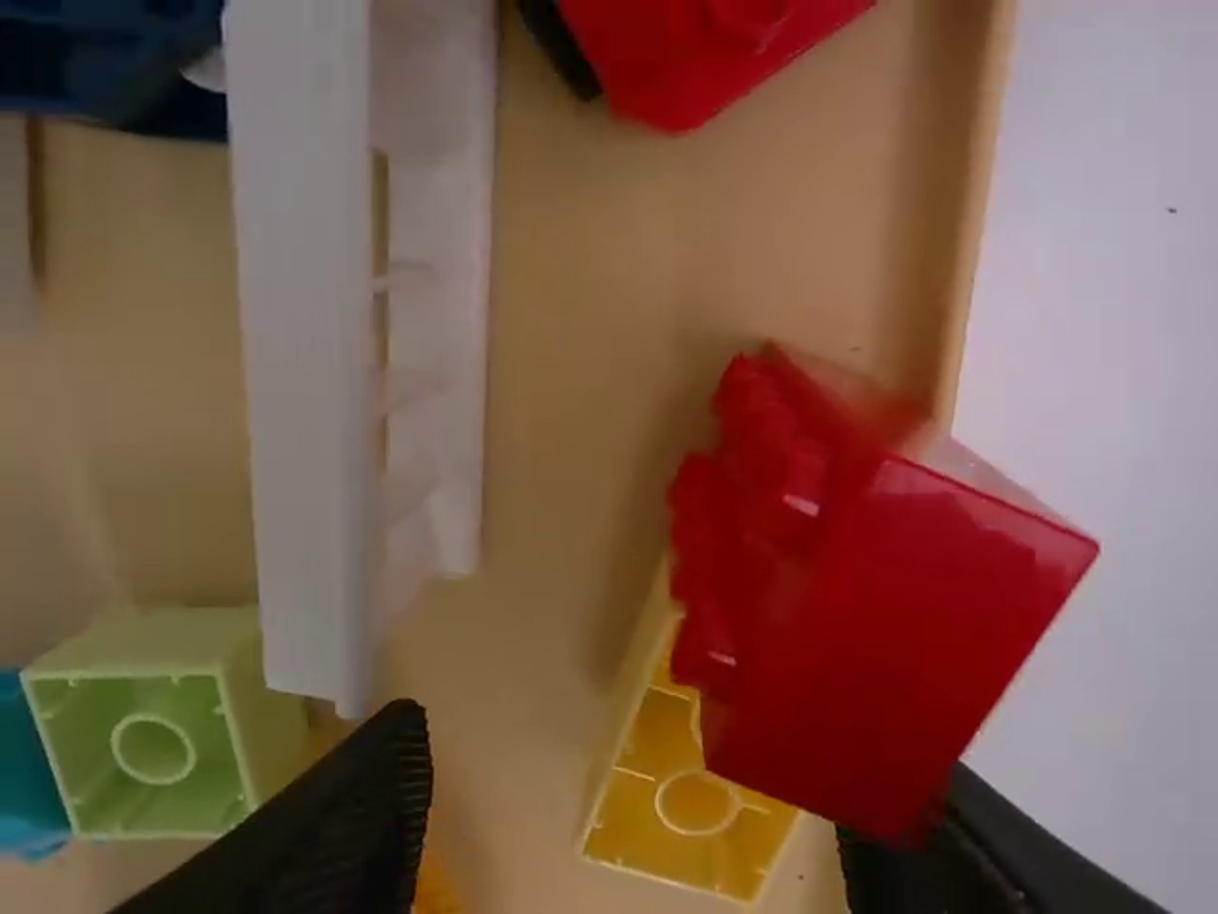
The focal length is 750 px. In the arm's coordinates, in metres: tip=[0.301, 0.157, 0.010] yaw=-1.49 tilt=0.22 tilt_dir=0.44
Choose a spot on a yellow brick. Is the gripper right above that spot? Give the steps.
Yellow brick: at (695, 812)
Spot straight below the gripper: (637, 667)
Error right in the picture ≈ 0.009 m
Error up in the picture ≈ -0.026 m
Picture right, in the arm's axes = (cos(yaw), sin(yaw)) = (cos(-1.49), sin(-1.49)) = (0.081, -0.997)
Picture up, in the arm's axes = (-sin(yaw), cos(yaw)) = (0.997, 0.081)
Move = error right × picture right + error up × picture up = 0.009 × (0.081, -0.997) + (-0.026) × (0.997, 0.081) = (-0.025, -0.011) m
Target = tip + move = (0.301, 0.157) + (-0.025, -0.011) = (0.276, 0.146) m
Distance to move = √((-0.025)² + (-0.011)²) = 0.027 m
Lined up (within 0.02 m)? 0.027 ≥ 0.02, so no
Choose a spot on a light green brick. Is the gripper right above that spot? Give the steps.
Light green brick: at (164, 722)
Spot straight below the gripper: (637, 667)
Error right in the picture ≈ -0.075 m
Error up in the picture ≈ -0.011 m
Picture right, in the arm's axes = (cos(yaw), sin(yaw)) = (cos(-1.49), sin(-1.49)) = (0.081, -0.997)
Picture up, in the arm's axes = (-sin(yaw), cos(yaw)) = (0.997, 0.081)
Move = error right × picture right + error up × picture up = -0.075 × (0.081, -0.997) + (-0.011) × (0.997, 0.081) = (-0.017, 0.074) m
Target = tip + move = (0.301, 0.157) + (-0.017, 0.074) = (0.284, 0.231) m
Distance to move = √((-0.017)² + 0.074²) = 0.076 m
Lined up (within 0.02 m)? 0.076 ≥ 0.02, so no
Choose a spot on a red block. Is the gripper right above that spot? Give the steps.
Red block: at (895, 638)
Spot straight below the gripper: (637, 667)
Error right in the picture ≈ 0.023 m
Error up in the picture ≈ 0.029 m
Picture right, in the arm's axes = (cos(yaw), sin(yaw)) = (cos(-1.49), sin(-1.49)) = (0.081, -0.997)
Picture up, in the arm's axes = (-sin(yaw), cos(yaw)) = (0.997, 0.081)
Move = error right × picture right + error up × picture up = 0.023 × (0.081, -0.997) + 0.029 × (0.997, 0.081) = (0.031, -0.021) m
Target = tip + move = (0.301, 0.157) + (0.031, -0.021) = (0.332, 0.136) m
Distance to move = √(0.031² + (-0.021)²) = 0.037 m
Lined up (within 0.02 m)? 0.037 ≥ 0.02, so no
